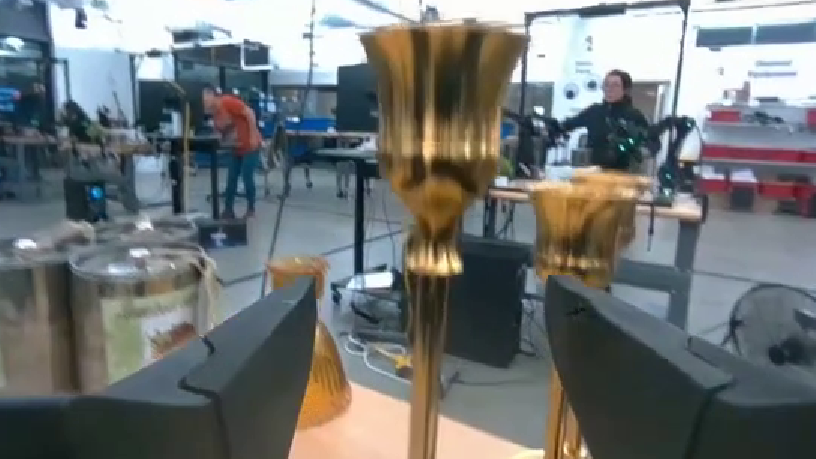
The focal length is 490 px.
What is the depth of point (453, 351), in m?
2.482
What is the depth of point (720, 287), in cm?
341.5
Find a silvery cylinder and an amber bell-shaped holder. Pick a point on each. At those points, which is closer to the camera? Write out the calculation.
Silvery cylinder: at (137, 281), depth ≈ 27.1 cm
Amber bell-shaped holder: at (443, 65), depth ≈ 8.6 cm
Depths: 8.6 < 27.1
Closer to the camera: amber bell-shaped holder
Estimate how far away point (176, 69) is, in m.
5.344
